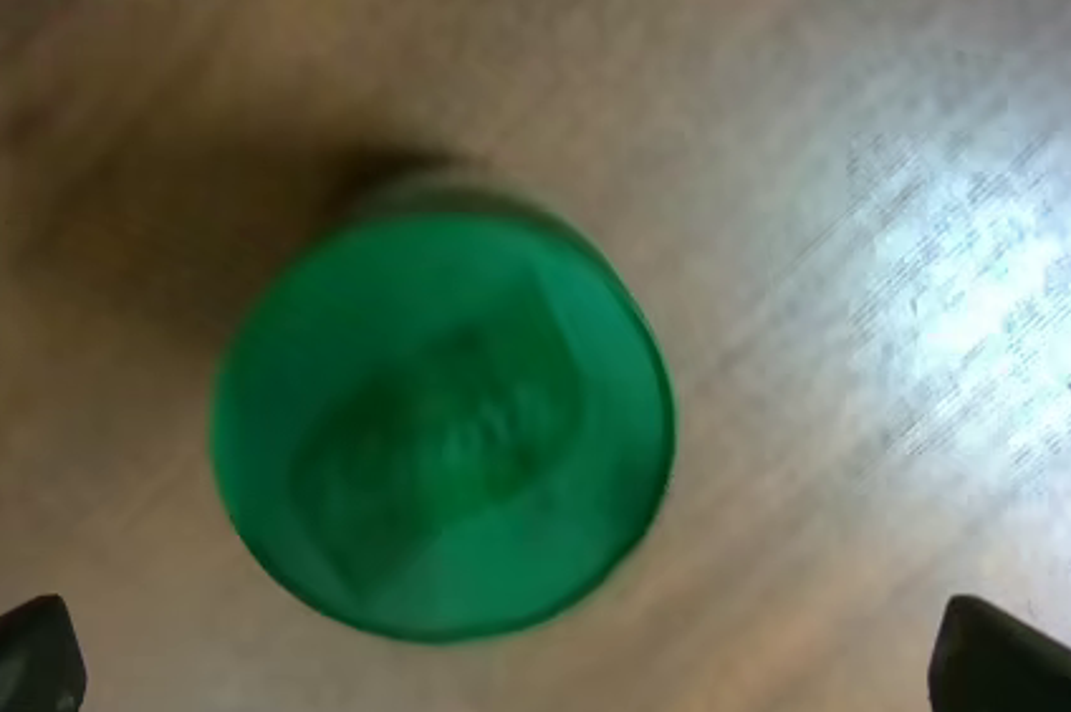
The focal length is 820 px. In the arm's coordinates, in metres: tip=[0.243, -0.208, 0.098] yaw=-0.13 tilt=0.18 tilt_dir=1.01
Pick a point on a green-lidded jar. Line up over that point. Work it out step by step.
Green-lidded jar: at (440, 435)
Spot straight below the gripper: (502, 535)
Offset right in the image ≈ -0.009 m
Offset up in the image ≈ 0.016 m
Image right, in the arm's axes = (cos(yaw), sin(yaw)) = (cos(-0.13), sin(-0.13)) = (0.992, -0.130)
Image up, in the arm's axes = (-sin(yaw), cos(yaw)) = (0.130, 0.992)
Move = offset right * image right + offset up * image up = -0.009 * (0.992, -0.130) + 0.016 * (0.130, 0.992) = (-0.007, 0.017) m
Target = tip + move = (0.243, -0.208) + (-0.007, 0.017) = (0.236, -0.191) m
Distance to move = sqrt((-0.007)^2 + 0.017^2) = 0.018 m
Lined up before moving (within 0.02 m)? 0.018 < 0.02, so yes
